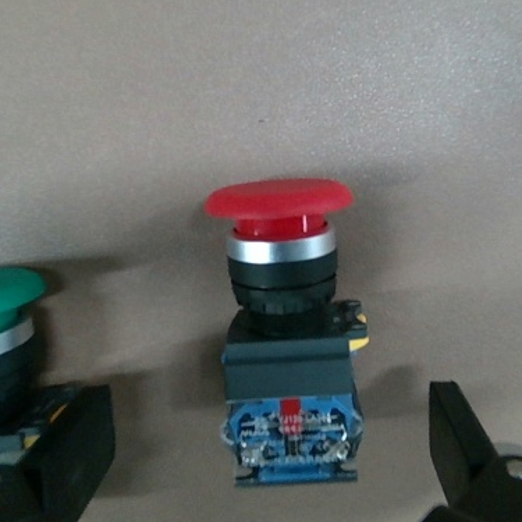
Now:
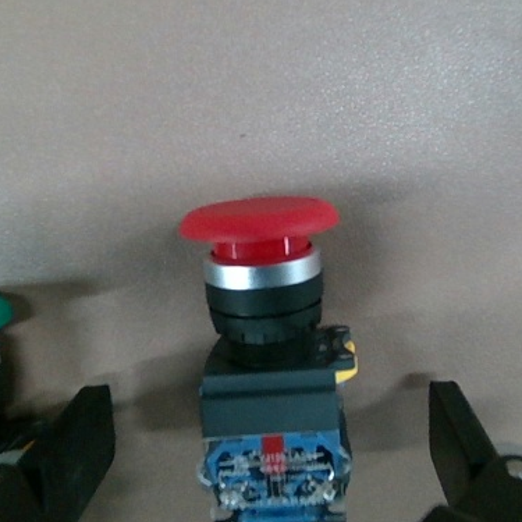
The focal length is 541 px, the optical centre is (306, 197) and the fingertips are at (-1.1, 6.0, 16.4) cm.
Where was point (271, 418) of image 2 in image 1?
[289, 383]
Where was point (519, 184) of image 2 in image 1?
out of view
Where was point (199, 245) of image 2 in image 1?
[221, 223]
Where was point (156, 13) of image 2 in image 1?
[179, 3]
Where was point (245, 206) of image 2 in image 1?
[265, 187]
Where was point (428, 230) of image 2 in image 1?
[435, 211]
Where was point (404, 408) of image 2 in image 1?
[410, 378]
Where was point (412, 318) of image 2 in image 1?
[419, 293]
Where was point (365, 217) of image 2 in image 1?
[376, 199]
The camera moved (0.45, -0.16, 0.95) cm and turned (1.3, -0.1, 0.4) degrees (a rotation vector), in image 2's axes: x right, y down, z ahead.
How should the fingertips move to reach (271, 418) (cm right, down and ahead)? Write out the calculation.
Match in image 1: (289, 383)
Lens distortion: small
Corrected for the turn = (289, 383) rotated by (-1.3, 0.1, -0.4) degrees = (291, 397)
Disparity in y = 397 - 418 = -21 px
Pixels from centre = 397 - 197 = 200 px
Depth = (focal length × move down - pixels from centre × move ahead) / disparity = (541 × (-0.16) - 200 × 0.95) / (-21) = (-86.56 - 190) / (-21) = -276.56 / (-21) = 13.2 cm
Right of the camera = (x - centre x) × depth / focal length = (271 - 306) × 13.2 / 541 = -0.9 cm
Down from the camera = (y - centre y) × depth / focal length = (418 - 197) × 13.2 / 541 = 5.4 cm
From the fingertips = (right, down, depth) - fingertips = (-0.9, 5.4, 13.2) - (-1.1, 6.0, 16.4) = (0.2, -0.6, -3.2) cm
If I closed now, would that point be between the fingertips? maybe
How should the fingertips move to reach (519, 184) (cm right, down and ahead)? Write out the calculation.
Match in image 1: out of view, so can't triangulate
Estimated depth ≈ 15.2 cm
Right of the camera = (x - centre x) × depth / focal length = (519 - 306) × 15.2 / 541 = 6.0 cm
Down from the camera = (y - centre y) × depth / focal length = (184 - 197) × 15.2 / 541 = -0.4 cm
From the fingertips = (right, down, depth) - fingertips = (6.0, -0.4, 15.2) - (-1.1, 6.0, 16.4) = (7.1, -6.4, -1.2) cm
If I closed now, would that point be between the fingertips? no
